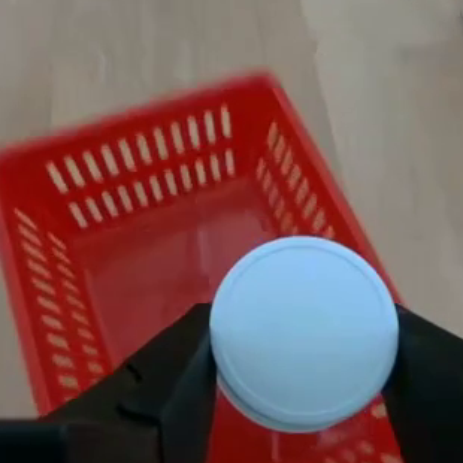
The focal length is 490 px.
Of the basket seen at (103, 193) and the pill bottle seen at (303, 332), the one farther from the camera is the basket.
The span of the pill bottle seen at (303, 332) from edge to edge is 0.035 metres.
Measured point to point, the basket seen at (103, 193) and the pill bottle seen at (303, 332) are 0.141 metres apart.
